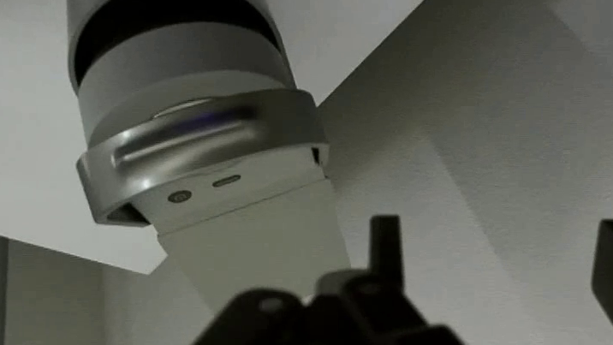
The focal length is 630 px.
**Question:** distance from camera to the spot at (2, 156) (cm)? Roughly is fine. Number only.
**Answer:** 71

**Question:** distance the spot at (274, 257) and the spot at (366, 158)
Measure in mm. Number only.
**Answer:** 524

